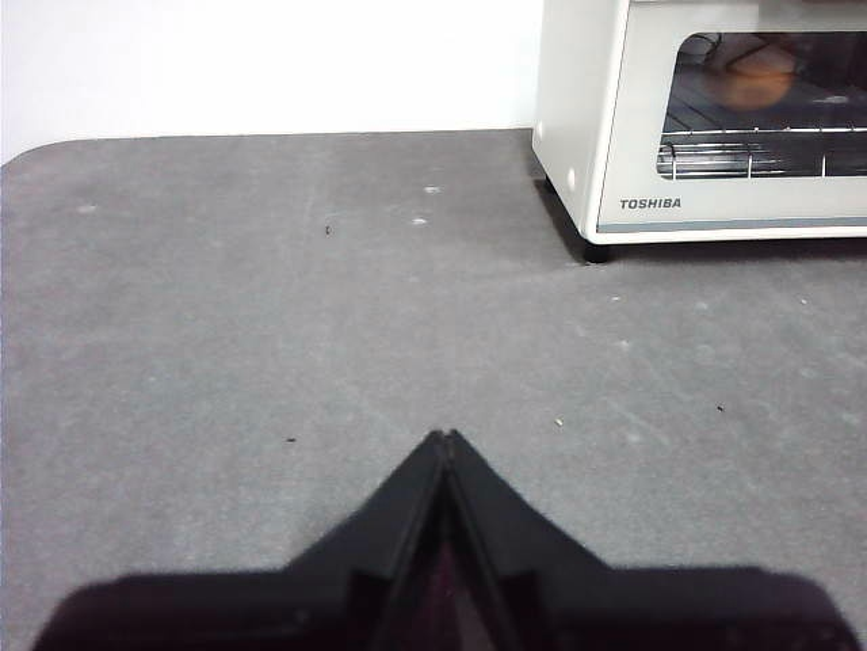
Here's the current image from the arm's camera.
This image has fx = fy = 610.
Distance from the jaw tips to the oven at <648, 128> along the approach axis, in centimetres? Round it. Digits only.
30
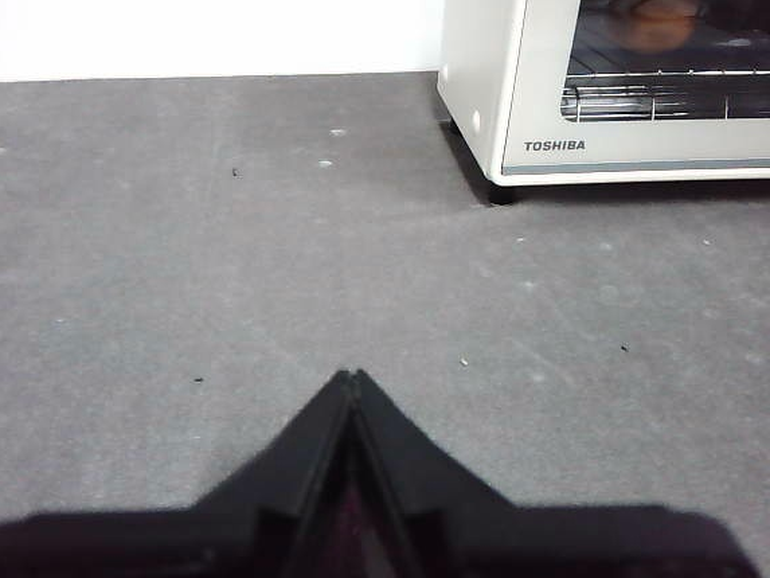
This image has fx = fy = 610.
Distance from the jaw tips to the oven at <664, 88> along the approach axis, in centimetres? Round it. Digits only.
31
